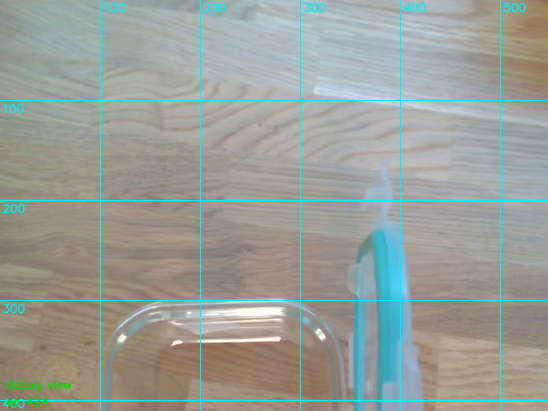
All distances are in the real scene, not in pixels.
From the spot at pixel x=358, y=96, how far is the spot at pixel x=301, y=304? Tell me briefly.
It comes to 152 millimeters.
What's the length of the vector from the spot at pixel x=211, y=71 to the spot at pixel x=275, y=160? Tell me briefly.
Approximately 82 millimeters.
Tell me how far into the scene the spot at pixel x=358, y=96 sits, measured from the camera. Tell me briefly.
367 millimeters from the camera.
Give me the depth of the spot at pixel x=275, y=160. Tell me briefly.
The camera is 353 millimeters from the spot at pixel x=275, y=160.
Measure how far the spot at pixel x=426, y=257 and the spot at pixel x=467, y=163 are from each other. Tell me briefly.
Best guess: 73 millimeters.
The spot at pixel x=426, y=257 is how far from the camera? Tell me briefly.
Estimated at 338 millimeters.
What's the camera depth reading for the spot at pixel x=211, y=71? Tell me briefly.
Depth: 370 millimeters.
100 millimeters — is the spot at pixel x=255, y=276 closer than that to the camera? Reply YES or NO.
NO
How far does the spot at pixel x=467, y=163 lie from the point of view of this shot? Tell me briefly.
Approximately 355 millimeters.
